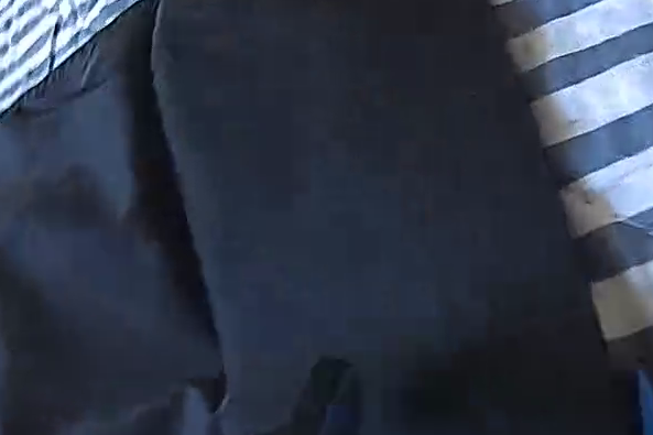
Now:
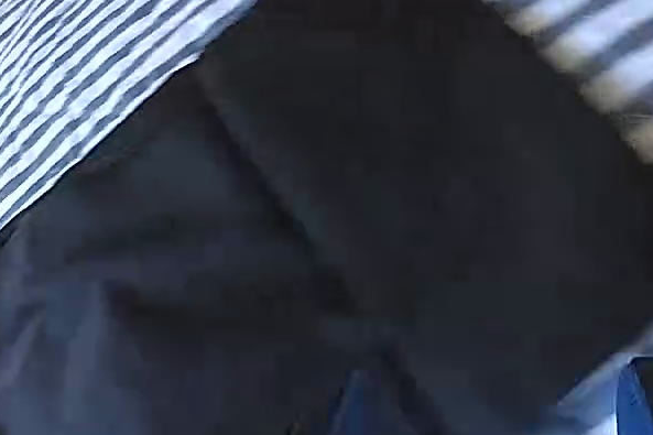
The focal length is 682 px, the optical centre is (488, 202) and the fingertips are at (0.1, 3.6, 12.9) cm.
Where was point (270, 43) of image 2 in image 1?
[219, 6]
